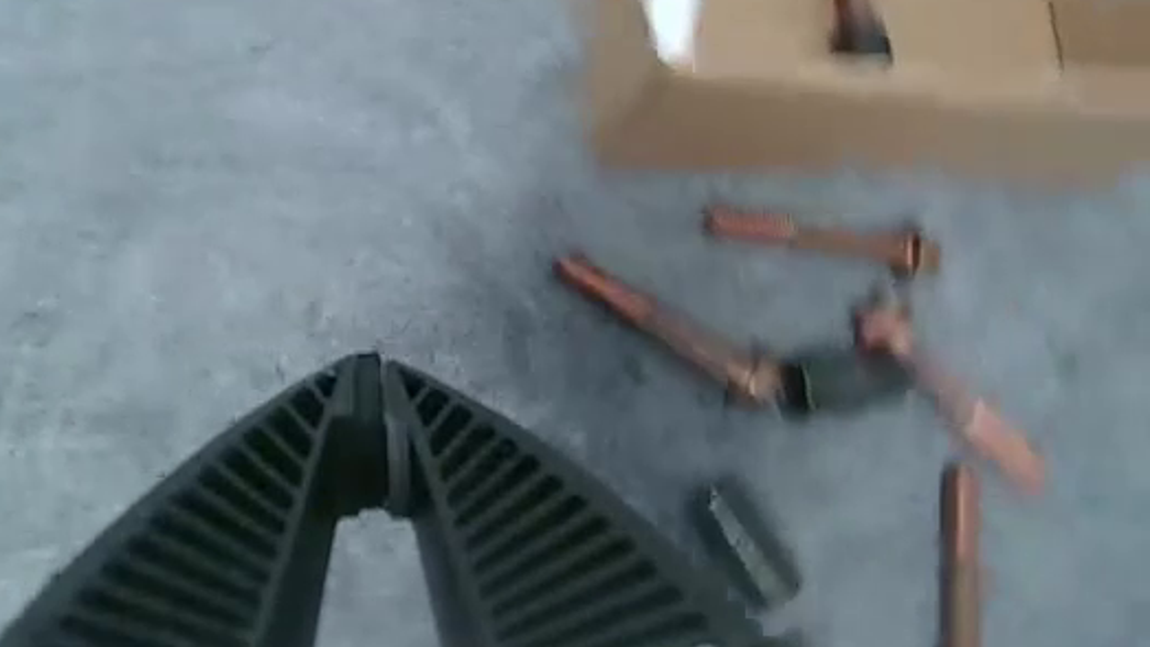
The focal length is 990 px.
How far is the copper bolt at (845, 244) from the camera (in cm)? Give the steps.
True size ≈ 7.4 cm
Edge pixels: (704, 228), (940, 255)
Apparent size = sqrt((940 - 704)^2 + (255 - 228)^2) = 238 px
Distance = focal length * true size / apparent size = 990 * 7.4 / 238 = 30.8 cm
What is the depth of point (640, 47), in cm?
27.7
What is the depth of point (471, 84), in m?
0.33
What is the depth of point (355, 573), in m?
0.27
